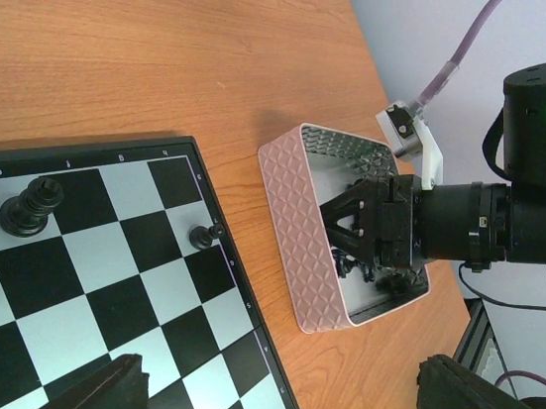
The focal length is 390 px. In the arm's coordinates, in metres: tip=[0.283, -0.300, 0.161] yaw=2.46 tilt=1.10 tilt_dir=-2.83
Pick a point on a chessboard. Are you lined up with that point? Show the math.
Chessboard: pixel (113, 281)
Going straight down, the gripper lands at: (79, 391)
Error right in the image ≈ 0.007 m
Error up in the image ≈ 0.055 m
Image right, in the arm's axes = (cos(yaw), sin(yaw)) = (cos(2.46), sin(2.46)) = (-0.777, 0.630)
Image up, in the arm's axes = (-sin(yaw), cos(yaw)) = (-0.630, -0.777)
Move = error right · image right + error up · image up = 0.007 · (-0.777, 0.630) + 0.055 · (-0.630, -0.777) = (-0.040, -0.038) m
Target = tip + move = (0.283, -0.300) + (-0.040, -0.038) = (0.243, -0.338) m
Length of the move = √((-0.040)² + (-0.038)²) = 0.055 m
Lined up (within 0.02 m)? 0.055 ≥ 0.02, so no
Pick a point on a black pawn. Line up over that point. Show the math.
Black pawn: pixel (200, 237)
Going straight down, the gripper lands at: (79, 391)
Error right in the image ≈ 0.054 m
Error up in the image ≈ 0.094 m
Image right, in the arm's axes = (cos(yaw), sin(yaw)) = (cos(2.46), sin(2.46)) = (-0.777, 0.630)
Image up, in the arm's axes = (-sin(yaw), cos(yaw)) = (-0.630, -0.777)
Move = error right · image right + error up · image up = 0.054 · (-0.777, 0.630) + 0.094 · (-0.630, -0.777) = (-0.101, -0.039) m
Target = tip + move = (0.283, -0.300) + (-0.101, -0.039) = (0.182, -0.339) m
Length of the move = √((-0.101)² + (-0.039)²) = 0.108 m
Lined up before the move (within 0.02 m)? 0.108 ≥ 0.02, so no
